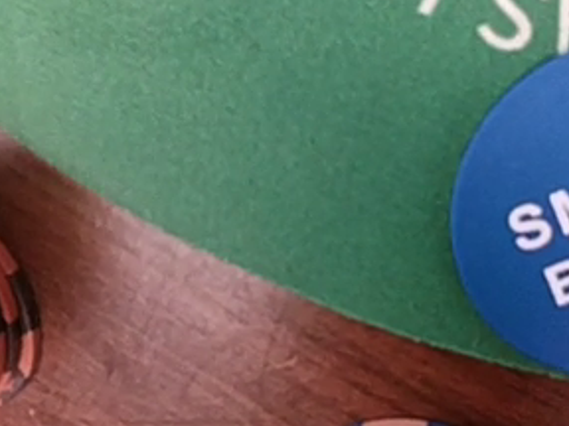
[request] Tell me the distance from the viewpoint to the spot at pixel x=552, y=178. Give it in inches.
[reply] 3.2 inches
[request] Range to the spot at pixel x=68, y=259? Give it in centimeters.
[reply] 10.6 centimeters
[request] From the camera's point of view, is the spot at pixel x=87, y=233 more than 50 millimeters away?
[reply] yes
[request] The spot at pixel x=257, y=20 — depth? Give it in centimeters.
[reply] 8.5 centimeters
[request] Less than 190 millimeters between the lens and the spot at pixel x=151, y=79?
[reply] yes
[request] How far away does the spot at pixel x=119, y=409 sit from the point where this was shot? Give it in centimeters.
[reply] 11.4 centimeters
